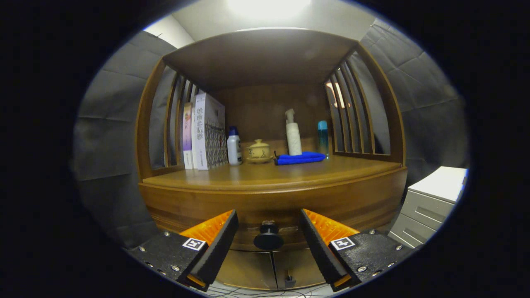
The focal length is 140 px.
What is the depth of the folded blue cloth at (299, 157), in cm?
39.0
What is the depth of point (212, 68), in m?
0.33
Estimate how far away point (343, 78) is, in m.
0.33
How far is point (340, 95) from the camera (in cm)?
39.4
